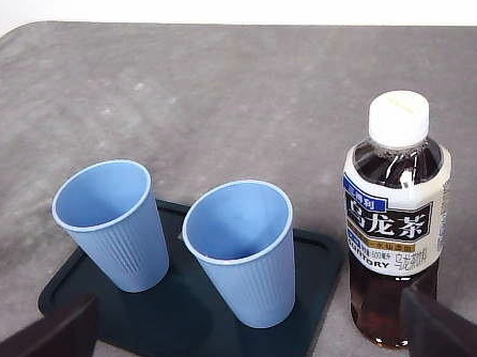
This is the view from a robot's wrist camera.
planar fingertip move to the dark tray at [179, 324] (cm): left: 6.2; down: 18.9
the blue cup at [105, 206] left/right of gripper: left
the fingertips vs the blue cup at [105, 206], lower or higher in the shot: lower
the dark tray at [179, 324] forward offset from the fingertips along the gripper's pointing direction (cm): 24.5
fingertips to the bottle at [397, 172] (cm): 16.5
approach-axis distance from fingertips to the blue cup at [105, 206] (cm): 30.4
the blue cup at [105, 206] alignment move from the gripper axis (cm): left: 13.3; down: 10.3
